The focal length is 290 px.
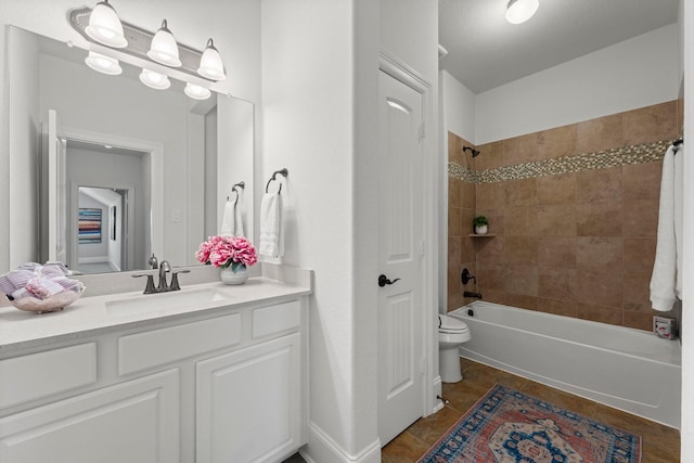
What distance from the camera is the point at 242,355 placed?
1.28 meters

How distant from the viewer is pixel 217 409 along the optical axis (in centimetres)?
121

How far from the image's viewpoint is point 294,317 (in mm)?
1458

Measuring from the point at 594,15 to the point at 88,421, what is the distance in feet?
12.1

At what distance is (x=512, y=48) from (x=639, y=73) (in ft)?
3.29

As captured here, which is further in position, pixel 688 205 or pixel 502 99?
pixel 502 99

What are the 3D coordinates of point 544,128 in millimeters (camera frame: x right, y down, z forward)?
(1966, -1023, 2908)

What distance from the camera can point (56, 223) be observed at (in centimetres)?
130

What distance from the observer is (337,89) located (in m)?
1.37

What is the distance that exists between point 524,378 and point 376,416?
157 cm

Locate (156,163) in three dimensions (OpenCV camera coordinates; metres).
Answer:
(-1.02, -0.37, 1.57)

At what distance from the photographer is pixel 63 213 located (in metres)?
1.32

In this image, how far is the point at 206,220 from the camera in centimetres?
173

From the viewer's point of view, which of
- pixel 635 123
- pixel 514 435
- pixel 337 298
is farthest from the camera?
pixel 635 123

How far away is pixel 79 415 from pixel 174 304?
55 centimetres

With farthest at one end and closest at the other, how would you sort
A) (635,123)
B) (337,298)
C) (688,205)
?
(635,123) → (337,298) → (688,205)

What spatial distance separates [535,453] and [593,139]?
102 inches

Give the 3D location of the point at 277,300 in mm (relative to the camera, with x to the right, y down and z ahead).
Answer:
(-331, 328, 1384)

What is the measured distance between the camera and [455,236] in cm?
302

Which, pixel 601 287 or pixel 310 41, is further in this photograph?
pixel 601 287

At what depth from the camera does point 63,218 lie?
1314 millimetres

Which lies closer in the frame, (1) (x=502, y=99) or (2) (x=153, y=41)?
(2) (x=153, y=41)

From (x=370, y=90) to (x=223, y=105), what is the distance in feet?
3.14
